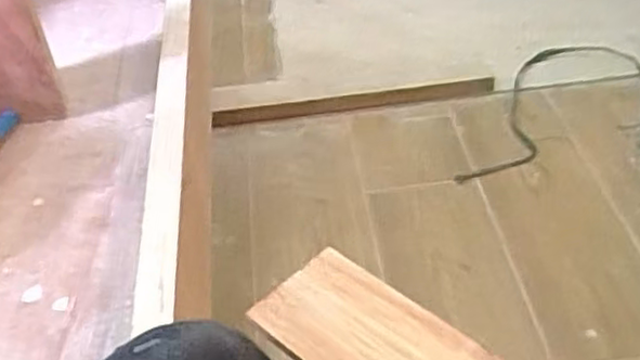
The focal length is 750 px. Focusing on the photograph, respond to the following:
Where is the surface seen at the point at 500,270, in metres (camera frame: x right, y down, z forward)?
(0.294, 0.147, 1.239)

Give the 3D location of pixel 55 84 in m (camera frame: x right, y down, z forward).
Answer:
(-0.325, -0.118, 0.915)

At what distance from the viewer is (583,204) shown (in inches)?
53.29

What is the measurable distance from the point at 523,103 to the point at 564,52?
0.25 m

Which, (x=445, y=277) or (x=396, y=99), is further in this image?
(x=396, y=99)

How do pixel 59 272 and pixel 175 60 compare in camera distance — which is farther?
pixel 175 60

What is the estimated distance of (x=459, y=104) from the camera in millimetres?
1582

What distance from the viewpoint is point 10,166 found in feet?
2.92

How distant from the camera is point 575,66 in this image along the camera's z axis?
5.506ft

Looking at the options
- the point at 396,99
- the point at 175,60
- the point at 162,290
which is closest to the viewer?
the point at 162,290

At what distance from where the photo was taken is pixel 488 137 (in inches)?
58.98

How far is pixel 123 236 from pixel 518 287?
2.217ft

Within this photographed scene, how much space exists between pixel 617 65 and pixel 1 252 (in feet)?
4.54

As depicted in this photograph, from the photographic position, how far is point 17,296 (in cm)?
72.0

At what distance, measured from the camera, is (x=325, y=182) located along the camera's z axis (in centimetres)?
137.8

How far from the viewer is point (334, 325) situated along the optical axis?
0.54 metres

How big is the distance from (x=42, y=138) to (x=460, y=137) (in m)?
0.85

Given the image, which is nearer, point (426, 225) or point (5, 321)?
point (5, 321)

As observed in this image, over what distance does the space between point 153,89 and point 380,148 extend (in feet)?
1.94

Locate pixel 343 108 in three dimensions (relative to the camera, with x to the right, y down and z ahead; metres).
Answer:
(0.049, -0.147, 1.561)

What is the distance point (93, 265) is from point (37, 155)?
22.4cm

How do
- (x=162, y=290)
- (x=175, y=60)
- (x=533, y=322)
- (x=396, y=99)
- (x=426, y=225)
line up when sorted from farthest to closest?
(x=396, y=99)
(x=426, y=225)
(x=533, y=322)
(x=175, y=60)
(x=162, y=290)

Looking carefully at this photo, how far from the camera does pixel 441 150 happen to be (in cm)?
146.8
